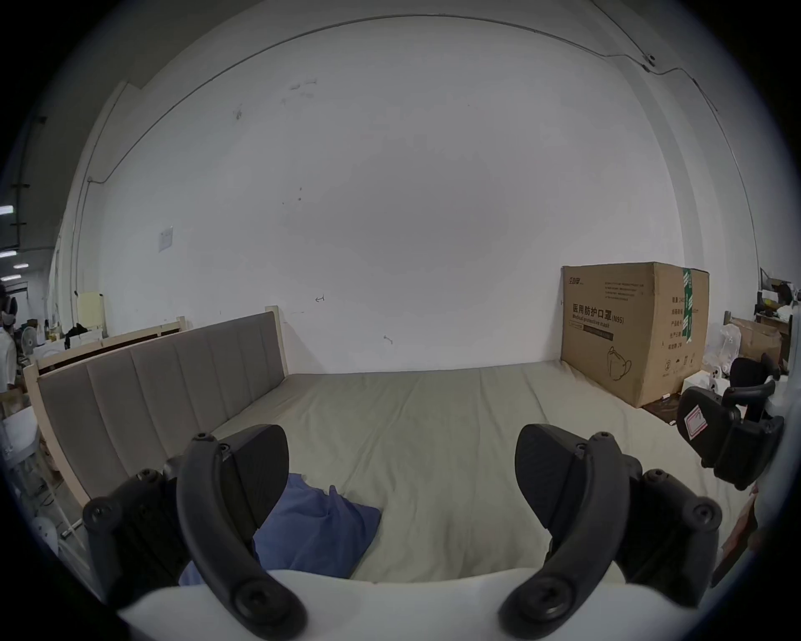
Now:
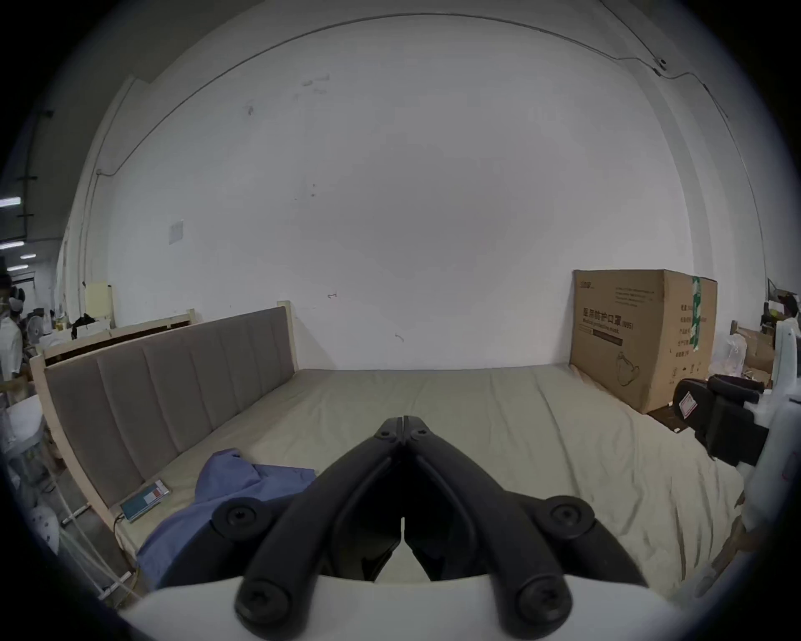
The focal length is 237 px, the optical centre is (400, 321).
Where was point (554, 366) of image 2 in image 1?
[545, 363]
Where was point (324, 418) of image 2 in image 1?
[313, 422]
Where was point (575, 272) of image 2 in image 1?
[563, 268]
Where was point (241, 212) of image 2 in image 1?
[228, 218]
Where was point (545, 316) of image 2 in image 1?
[534, 313]
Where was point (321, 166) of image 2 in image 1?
[306, 170]
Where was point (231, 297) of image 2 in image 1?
[220, 304]
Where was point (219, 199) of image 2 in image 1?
[206, 205]
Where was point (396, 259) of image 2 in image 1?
[383, 261]
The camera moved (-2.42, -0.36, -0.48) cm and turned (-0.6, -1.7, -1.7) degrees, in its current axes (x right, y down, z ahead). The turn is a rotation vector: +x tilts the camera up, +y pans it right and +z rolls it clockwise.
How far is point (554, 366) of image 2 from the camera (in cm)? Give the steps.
Match in image 1: (545, 363)
Lens distortion: too large to triangulate
Estimated depth ≈ 104.9 cm
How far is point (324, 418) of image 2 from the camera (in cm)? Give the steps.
Match in image 1: (313, 422)
Lens distortion: too large to triangulate
Estimated depth ≈ 72.9 cm
